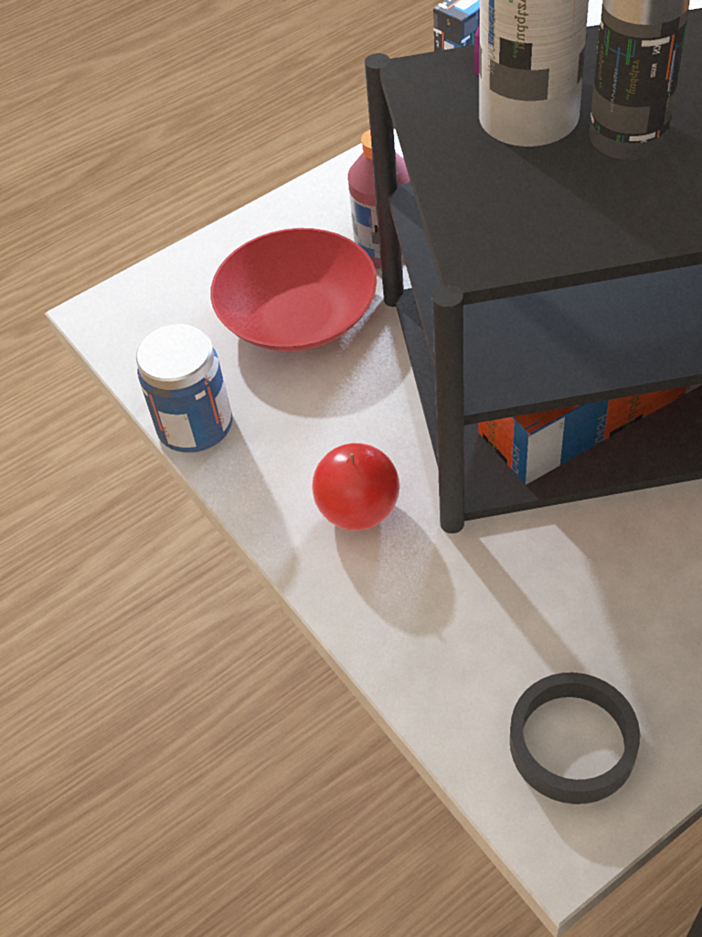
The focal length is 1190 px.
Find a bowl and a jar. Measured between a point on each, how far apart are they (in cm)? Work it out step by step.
Bowl: at (293, 288), depth ~ 120.4 cm
Jar: at (184, 388), depth ~ 102.2 cm
Difference across the image ~ 14.1 cm
Depth difference = 120.4 - 102.2 = 18.2 cm
Distance = sqrt(difference across the image**2 + depth difference**2) = sqrt(14.1**2 + 18.2**2) = 23.0 cm
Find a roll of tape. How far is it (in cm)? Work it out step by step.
Pixel: (591, 694)
Opposite edges: (509, 738), (639, 738)
Span in the image = 639 - 509 = 130 px
Actual span ~ 9.4 cm
Distance from the camera = focal length * actual span / span in the image = 1190 * 9.4 / 130 = 86.0 cm
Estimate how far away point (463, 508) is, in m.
1.00
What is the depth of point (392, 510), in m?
1.01
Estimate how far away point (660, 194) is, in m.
0.85
